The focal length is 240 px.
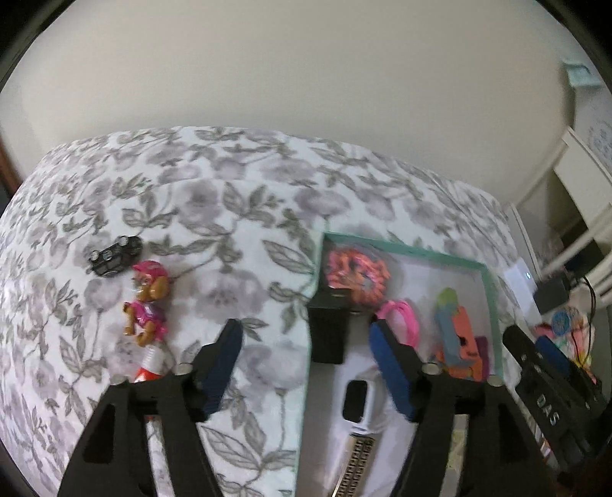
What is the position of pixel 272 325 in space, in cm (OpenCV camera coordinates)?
(-2.9, 5.8, 20.9)

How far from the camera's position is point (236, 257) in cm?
23.7

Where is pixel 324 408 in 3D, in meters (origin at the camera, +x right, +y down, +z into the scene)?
(0.017, 0.127, 0.175)

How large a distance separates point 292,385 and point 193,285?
13.5 cm

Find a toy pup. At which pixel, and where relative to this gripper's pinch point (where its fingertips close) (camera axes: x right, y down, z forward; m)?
(147, 302), offset (-0.142, 0.001, 0.046)

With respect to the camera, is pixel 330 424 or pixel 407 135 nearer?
pixel 330 424

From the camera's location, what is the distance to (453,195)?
0.35m

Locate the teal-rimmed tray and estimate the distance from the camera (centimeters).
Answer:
(406, 250), 24.3 centimeters

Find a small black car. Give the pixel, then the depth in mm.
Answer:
(115, 256), 190 mm

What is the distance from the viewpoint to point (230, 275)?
228 mm

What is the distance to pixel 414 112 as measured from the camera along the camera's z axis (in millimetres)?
307

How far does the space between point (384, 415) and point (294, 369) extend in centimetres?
9.7

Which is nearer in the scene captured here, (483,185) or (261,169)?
(261,169)

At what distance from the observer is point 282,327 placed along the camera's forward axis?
0.21m

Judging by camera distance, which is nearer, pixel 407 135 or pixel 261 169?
pixel 261 169

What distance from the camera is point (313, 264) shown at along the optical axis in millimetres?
246

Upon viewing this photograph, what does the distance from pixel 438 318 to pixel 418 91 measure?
347 mm

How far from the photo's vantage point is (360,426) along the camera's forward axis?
149mm

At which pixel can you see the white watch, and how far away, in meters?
(358, 401), 0.159 meters

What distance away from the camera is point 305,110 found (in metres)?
0.34

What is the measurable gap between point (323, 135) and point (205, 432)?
451 millimetres

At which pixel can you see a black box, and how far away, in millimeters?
(328,333), 163 millimeters

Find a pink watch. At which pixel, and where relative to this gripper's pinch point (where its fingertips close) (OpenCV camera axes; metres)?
(400, 317), offset (0.099, 0.023, 0.095)
